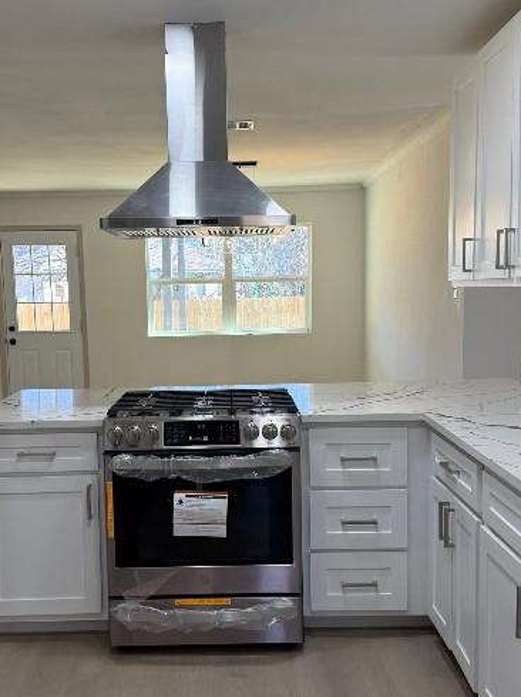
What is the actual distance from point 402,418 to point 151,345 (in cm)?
530

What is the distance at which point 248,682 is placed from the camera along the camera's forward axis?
102 inches

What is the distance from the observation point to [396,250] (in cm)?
627

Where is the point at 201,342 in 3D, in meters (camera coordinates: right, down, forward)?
(-0.61, -0.06, 7.90)

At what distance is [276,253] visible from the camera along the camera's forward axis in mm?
7954

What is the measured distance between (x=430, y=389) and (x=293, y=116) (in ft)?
6.44

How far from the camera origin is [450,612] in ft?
8.50

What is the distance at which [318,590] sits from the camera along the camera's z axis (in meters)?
2.92

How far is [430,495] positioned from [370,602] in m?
0.48

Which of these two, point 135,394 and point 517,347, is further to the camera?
point 517,347

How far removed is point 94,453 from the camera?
9.25ft

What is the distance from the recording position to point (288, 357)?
7.95 m

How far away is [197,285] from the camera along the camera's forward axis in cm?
796

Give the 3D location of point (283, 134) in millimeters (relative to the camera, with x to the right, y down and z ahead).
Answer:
(149, -1380, 5055)

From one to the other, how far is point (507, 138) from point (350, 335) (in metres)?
5.35

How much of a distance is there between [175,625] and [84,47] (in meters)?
2.26

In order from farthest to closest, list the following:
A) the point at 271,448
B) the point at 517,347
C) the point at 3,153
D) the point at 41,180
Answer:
the point at 41,180, the point at 3,153, the point at 517,347, the point at 271,448

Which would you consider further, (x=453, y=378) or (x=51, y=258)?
(x=51, y=258)

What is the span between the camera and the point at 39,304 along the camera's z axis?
25.6 feet

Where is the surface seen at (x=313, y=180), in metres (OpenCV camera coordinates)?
(0.50, -1.57, 7.31)

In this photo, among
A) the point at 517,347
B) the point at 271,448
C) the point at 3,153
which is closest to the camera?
the point at 271,448

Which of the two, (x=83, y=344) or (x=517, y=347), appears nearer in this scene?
(x=517, y=347)

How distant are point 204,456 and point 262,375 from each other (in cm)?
524
